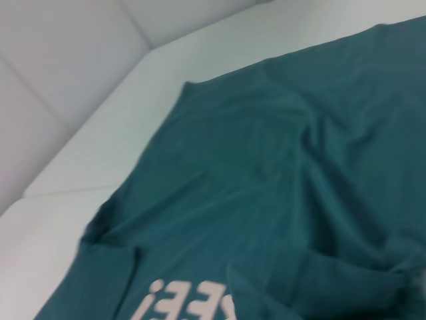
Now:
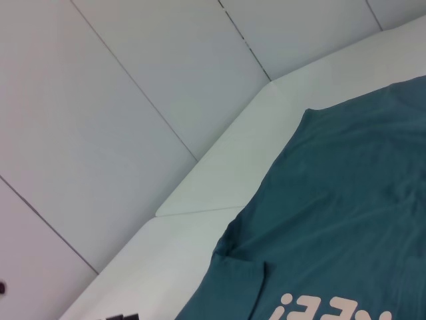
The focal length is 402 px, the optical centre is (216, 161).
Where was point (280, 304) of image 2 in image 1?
[149, 292]
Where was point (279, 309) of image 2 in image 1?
[148, 297]
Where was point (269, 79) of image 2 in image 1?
[152, 47]
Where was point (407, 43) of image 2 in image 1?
[282, 18]
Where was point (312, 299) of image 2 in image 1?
[182, 284]
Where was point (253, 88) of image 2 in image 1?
[134, 55]
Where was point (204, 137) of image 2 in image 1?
[79, 107]
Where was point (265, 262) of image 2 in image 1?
[137, 247]
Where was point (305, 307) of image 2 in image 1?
[174, 294]
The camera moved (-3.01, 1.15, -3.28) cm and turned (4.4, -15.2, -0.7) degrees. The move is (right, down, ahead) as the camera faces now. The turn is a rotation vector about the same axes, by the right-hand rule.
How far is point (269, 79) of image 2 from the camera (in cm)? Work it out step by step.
Same point in image 1: (152, 47)
Lens distortion: small
Without the rotation = (152, 47) rotated by (-4.4, 15.2, 0.7) degrees = (261, 80)
Parallax in x = 261 − 269 = -8 px, too small to triangulate
Depth ≈ 129.6 cm
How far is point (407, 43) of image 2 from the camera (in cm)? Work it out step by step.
Same point in image 1: (282, 18)
Lens distortion: small
Without the rotation = (282, 18) rotated by (-4.4, 15.2, 0.7) degrees = (398, 43)
Parallax in x = 398 − 407 = -9 px, too small to triangulate
Depth ≈ 81.7 cm
